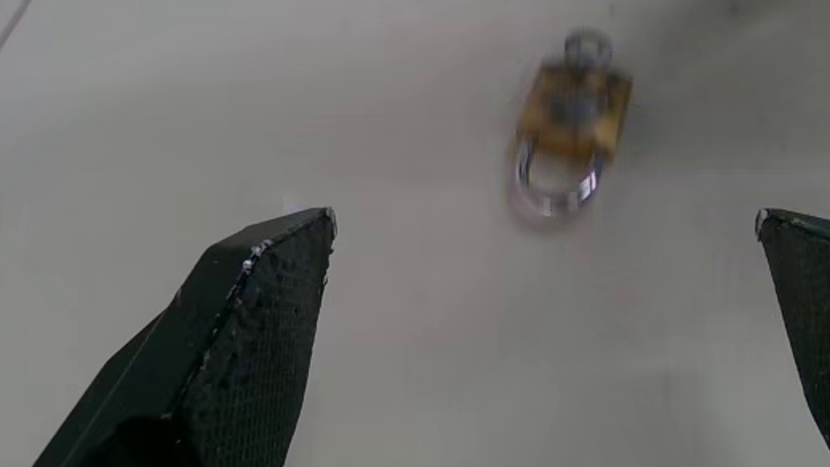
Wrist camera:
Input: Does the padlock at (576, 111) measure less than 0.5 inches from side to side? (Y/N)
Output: N
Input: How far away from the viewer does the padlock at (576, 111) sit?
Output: 143 millimetres
